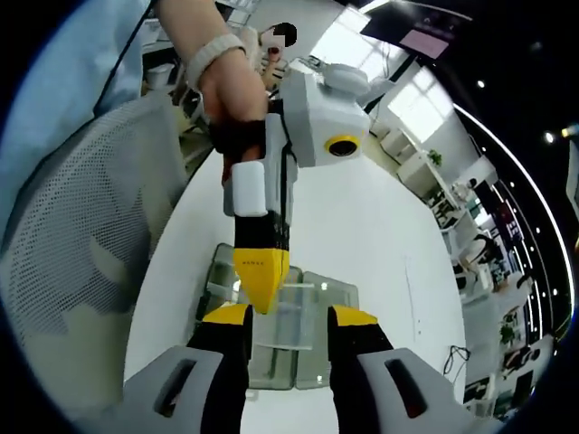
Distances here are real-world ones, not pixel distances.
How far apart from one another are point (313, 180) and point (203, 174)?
258 millimetres

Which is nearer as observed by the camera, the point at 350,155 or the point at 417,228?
the point at 350,155

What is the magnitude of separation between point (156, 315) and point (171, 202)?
0.170 m

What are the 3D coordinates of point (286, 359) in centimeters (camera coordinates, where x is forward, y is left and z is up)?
(18.9, 0.5, -16.7)

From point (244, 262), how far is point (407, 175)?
3834 mm

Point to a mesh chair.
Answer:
(82, 272)

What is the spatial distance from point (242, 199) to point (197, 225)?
184 millimetres

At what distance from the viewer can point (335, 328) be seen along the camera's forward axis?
8.1cm

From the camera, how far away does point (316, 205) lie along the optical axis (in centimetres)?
40.8

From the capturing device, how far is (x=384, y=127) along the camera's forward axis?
12.902 ft

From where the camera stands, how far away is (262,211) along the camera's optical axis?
0.108m

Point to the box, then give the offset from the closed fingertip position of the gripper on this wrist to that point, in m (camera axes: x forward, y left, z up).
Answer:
(336, 293), offset (0.154, -0.069, -0.050)

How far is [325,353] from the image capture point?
8.48 inches

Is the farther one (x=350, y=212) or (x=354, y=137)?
(x=350, y=212)

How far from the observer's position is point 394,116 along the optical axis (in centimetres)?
365.8

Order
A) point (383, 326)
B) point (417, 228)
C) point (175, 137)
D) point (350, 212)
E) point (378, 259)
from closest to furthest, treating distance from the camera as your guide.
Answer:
point (175, 137) < point (383, 326) < point (378, 259) < point (350, 212) < point (417, 228)

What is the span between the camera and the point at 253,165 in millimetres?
105

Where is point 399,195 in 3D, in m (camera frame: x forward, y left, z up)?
(0.744, -0.482, 0.115)

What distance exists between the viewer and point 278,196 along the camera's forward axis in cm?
12.1
